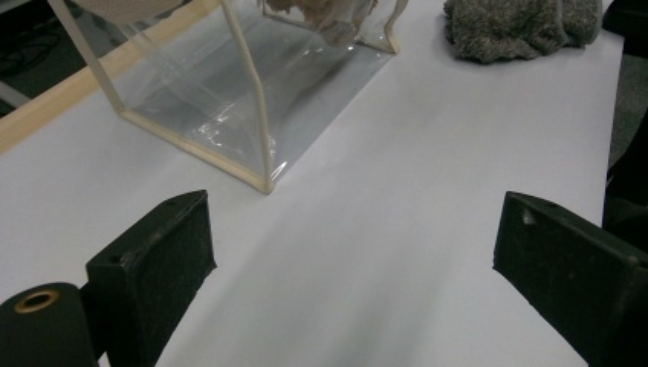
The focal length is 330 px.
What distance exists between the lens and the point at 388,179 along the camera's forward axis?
290 millimetres

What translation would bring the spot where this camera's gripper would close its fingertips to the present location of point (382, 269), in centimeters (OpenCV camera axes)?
(3.3, 5.7, 12.9)

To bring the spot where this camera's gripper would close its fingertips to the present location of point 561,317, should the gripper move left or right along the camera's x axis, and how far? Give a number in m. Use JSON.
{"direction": "right", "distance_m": 0.045}

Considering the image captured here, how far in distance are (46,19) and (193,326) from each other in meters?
2.744

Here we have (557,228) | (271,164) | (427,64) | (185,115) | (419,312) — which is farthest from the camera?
(427,64)

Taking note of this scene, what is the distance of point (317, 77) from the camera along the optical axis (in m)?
0.375

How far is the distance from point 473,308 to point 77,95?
46.1cm

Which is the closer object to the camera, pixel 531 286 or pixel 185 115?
pixel 531 286

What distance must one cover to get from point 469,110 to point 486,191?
10.1cm

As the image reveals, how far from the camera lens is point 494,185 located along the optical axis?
28.1 centimetres

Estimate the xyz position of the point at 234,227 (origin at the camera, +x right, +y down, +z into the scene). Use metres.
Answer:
(-0.071, 0.036, 0.269)

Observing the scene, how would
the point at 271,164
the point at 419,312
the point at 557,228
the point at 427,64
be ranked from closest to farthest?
the point at 557,228 < the point at 419,312 < the point at 271,164 < the point at 427,64

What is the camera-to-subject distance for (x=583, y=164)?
290 mm

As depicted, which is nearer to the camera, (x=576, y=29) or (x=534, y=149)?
(x=534, y=149)

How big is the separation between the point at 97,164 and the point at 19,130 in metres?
0.118

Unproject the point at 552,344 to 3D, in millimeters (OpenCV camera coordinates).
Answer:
(145, 102, 207)

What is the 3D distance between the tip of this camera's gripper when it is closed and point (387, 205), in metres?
0.168

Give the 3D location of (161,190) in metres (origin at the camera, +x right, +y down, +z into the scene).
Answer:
(-0.143, 0.007, 0.293)

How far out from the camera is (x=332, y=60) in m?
0.392

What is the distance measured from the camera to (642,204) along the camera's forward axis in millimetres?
494

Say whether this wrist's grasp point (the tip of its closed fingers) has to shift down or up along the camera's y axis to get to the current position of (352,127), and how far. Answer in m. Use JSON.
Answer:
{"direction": "up", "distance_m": 0.062}

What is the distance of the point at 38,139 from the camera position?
0.338 metres

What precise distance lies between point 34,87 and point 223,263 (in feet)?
6.942

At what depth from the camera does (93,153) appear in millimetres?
323

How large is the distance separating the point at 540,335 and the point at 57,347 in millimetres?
253

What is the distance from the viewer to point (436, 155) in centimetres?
30.4

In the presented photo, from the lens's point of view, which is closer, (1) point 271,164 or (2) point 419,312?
(2) point 419,312
